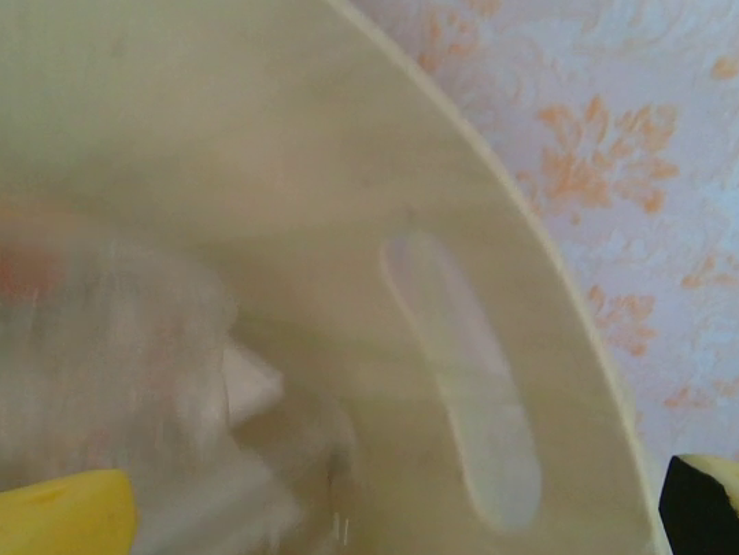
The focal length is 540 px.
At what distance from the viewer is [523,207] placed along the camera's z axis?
0.727ft

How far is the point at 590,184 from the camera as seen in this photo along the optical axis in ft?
0.668

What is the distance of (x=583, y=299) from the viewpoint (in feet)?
0.817

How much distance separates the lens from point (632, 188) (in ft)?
0.652

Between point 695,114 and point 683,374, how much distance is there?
146mm

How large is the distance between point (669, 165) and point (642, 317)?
0.084 m

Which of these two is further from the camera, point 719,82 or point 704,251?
point 704,251

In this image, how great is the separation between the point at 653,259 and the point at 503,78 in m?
0.100

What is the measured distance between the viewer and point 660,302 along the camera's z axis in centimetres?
23.4

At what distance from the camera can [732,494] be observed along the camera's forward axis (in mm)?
71

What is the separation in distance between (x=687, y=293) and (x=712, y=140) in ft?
0.249

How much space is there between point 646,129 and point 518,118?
0.043 metres

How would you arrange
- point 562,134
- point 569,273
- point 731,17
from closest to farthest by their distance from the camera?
1. point 731,17
2. point 562,134
3. point 569,273

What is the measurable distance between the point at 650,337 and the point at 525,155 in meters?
0.115

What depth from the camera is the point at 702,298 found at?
8.82 inches

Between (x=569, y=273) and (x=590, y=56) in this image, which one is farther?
(x=569, y=273)

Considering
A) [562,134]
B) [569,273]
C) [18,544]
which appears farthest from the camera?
[569,273]

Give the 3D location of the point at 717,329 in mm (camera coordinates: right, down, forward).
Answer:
(155, 23, 233)

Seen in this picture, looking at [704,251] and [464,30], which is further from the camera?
[704,251]

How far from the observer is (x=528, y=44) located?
6.88 inches

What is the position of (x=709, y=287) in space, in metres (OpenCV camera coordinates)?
(0.142, 0.004, 0.219)

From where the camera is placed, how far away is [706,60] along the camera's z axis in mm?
159

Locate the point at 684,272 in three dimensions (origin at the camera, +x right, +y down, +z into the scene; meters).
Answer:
(0.130, -0.002, 0.217)
